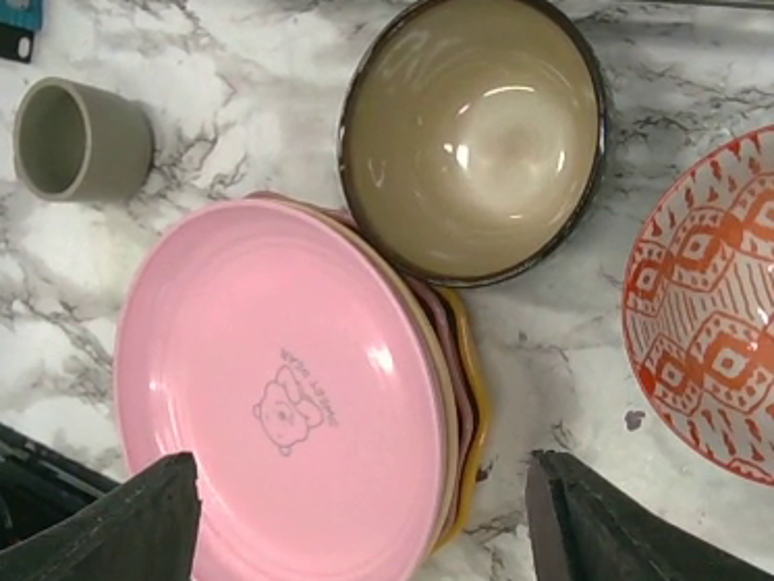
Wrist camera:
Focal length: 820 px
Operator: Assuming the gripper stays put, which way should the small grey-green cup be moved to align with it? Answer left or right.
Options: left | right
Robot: right
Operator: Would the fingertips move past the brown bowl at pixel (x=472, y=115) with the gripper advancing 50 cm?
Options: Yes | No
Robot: Yes
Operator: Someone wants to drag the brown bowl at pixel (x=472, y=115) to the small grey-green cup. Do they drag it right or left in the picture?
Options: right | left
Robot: left
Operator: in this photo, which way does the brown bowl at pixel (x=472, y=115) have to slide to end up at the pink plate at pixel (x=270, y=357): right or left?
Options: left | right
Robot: left
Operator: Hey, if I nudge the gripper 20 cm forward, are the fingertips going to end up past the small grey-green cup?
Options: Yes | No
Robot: No
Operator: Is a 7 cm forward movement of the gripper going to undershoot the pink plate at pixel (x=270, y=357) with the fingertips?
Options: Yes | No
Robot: Yes
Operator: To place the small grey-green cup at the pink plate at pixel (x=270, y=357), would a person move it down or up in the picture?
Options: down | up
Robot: down
